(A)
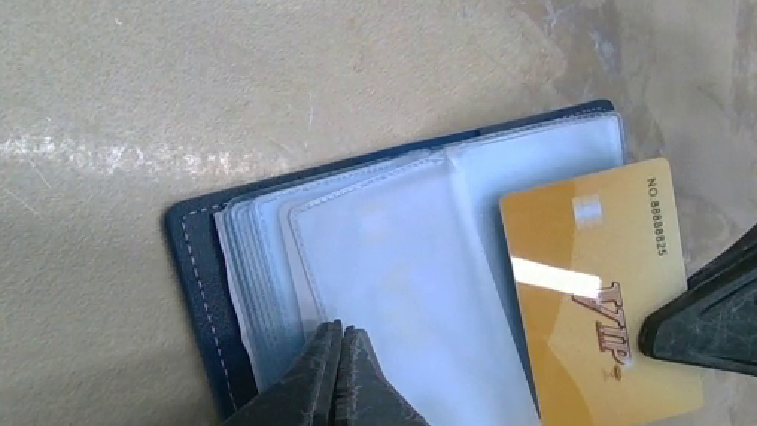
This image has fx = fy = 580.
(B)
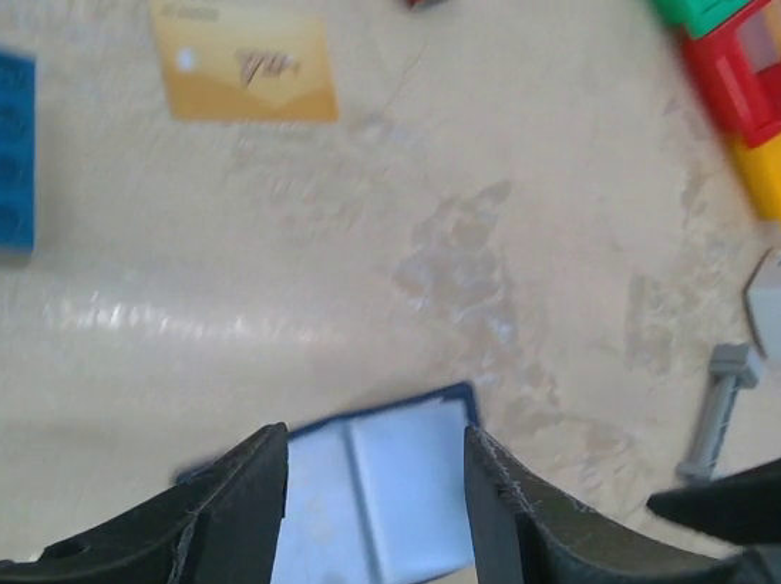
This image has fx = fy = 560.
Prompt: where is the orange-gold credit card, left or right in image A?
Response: right

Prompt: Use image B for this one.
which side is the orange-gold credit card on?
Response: left

